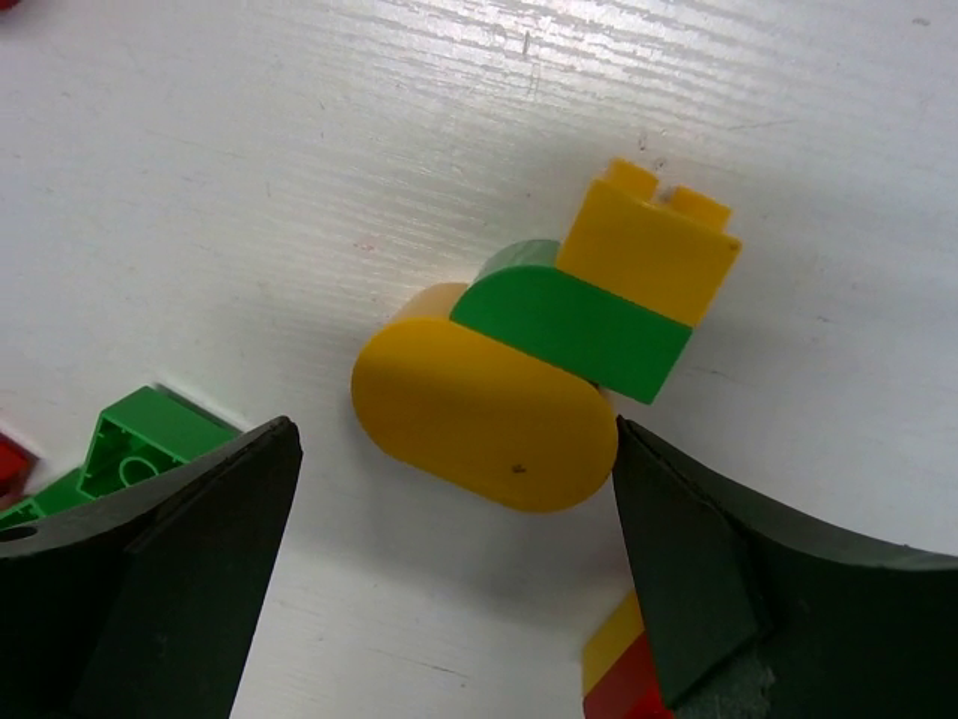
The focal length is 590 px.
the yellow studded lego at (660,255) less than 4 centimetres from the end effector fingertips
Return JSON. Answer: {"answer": false}
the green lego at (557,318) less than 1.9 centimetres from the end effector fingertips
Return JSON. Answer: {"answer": false}
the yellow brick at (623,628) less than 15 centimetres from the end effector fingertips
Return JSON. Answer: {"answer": true}
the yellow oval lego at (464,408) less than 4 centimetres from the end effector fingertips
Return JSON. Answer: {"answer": true}
